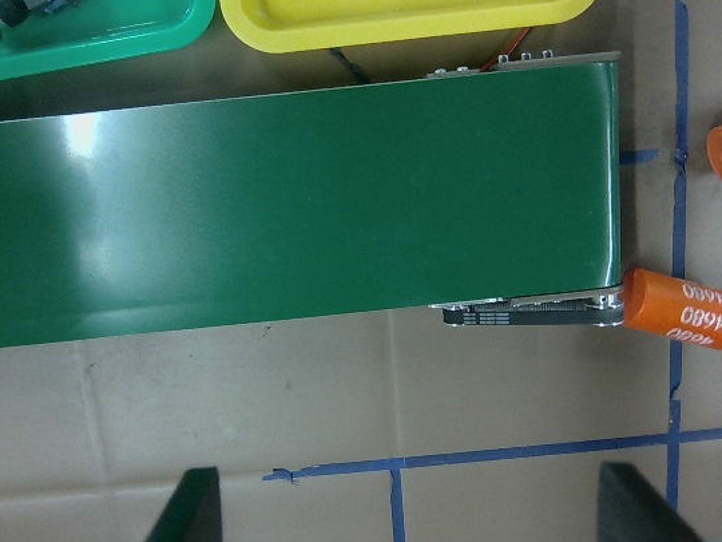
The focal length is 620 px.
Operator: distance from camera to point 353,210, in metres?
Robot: 0.41 m.
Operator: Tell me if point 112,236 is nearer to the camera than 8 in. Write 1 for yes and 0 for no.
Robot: 0
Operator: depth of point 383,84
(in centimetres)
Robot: 39 cm.
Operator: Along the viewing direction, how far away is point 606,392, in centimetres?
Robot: 52 cm.
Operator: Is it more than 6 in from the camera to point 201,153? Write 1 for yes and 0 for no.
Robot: 1
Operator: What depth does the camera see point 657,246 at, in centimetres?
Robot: 49 cm.
